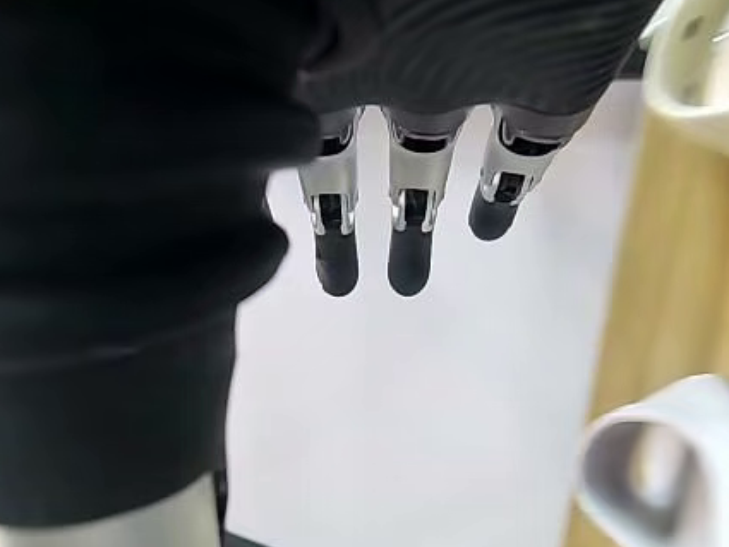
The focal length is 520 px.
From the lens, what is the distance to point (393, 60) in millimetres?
71

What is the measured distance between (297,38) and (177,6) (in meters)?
0.013

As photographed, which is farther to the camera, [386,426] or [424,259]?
[386,426]

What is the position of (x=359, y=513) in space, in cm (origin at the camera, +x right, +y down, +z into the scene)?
(-0.7, 28.4, 59.7)

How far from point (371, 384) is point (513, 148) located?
0.478 metres

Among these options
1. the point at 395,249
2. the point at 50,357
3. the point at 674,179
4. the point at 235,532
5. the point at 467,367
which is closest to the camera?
the point at 50,357

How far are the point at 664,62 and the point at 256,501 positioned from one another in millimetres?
643

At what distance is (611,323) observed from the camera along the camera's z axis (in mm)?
405

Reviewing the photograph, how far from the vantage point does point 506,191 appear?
0.153 meters

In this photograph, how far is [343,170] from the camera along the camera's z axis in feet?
0.447

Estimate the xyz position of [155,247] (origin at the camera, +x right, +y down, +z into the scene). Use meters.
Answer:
(-0.020, -0.002, 0.051)

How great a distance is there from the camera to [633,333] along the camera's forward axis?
0.396 meters

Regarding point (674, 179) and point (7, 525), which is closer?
point (7, 525)

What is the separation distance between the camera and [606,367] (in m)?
0.407

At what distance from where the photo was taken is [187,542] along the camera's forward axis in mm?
61

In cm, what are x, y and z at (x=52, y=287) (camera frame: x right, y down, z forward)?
(-2.7, 0.1, 4.6)

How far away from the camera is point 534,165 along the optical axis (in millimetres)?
136

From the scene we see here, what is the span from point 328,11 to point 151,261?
0.103ft

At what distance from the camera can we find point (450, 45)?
70 millimetres

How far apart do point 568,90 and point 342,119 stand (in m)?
0.041

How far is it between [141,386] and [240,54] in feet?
0.111

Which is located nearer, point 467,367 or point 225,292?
point 225,292

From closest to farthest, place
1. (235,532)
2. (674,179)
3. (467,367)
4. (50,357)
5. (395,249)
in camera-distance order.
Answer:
(50,357) < (395,249) < (674,179) < (467,367) < (235,532)
